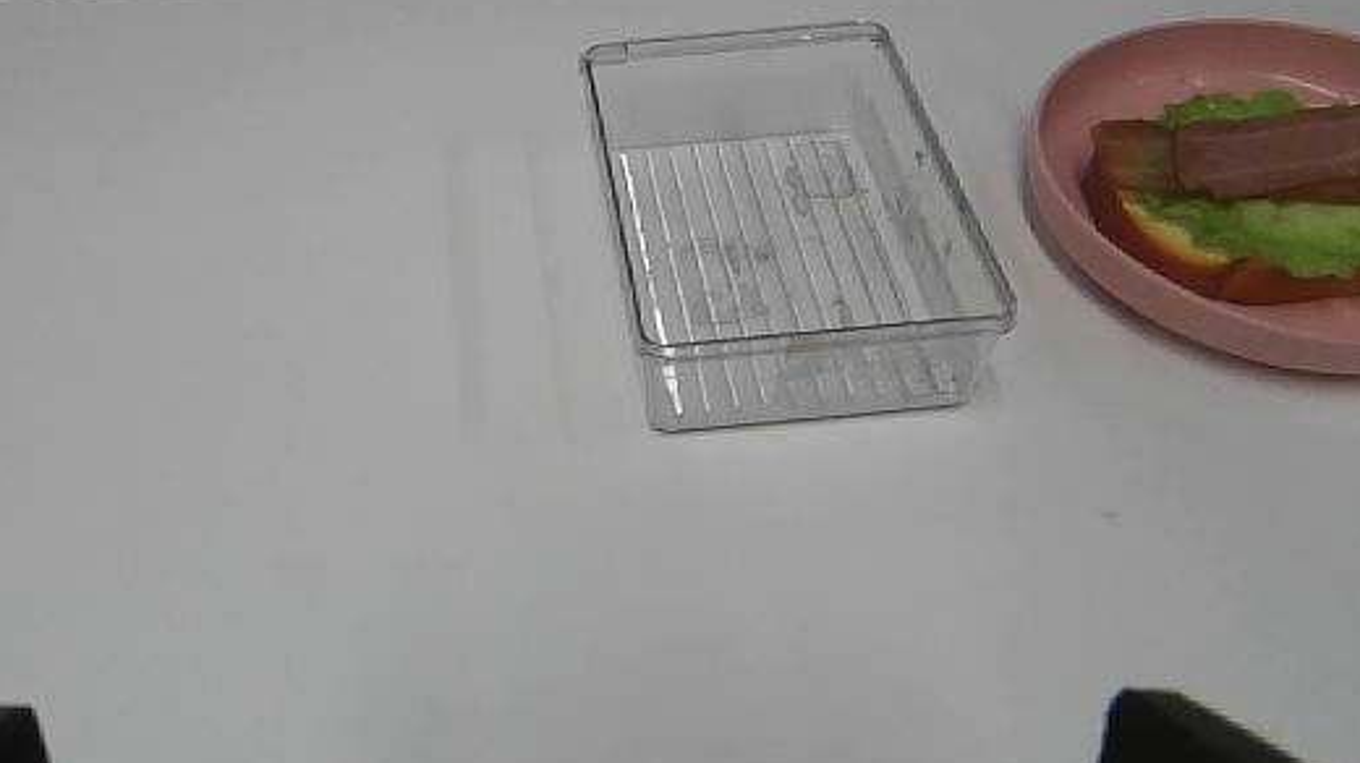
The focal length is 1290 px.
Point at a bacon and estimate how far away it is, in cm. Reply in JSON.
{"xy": [1261, 155], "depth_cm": 50.6}
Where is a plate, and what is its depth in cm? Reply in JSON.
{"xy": [1144, 69], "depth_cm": 59.8}
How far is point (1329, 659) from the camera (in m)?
0.412
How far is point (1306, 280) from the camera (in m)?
0.501
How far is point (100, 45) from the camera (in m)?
0.650
